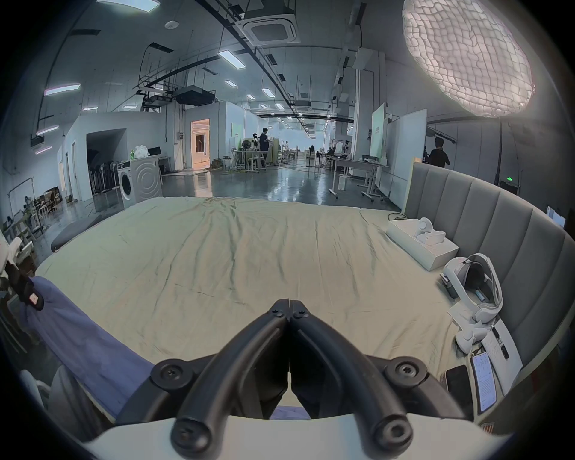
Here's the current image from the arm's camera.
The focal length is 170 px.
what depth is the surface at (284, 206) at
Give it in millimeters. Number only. 963
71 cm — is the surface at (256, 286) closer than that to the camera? yes
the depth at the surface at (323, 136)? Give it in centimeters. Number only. 622.9
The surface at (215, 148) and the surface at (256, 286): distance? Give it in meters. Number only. 7.569
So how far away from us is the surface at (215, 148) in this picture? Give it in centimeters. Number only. 633.3
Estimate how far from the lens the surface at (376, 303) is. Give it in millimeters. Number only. 356
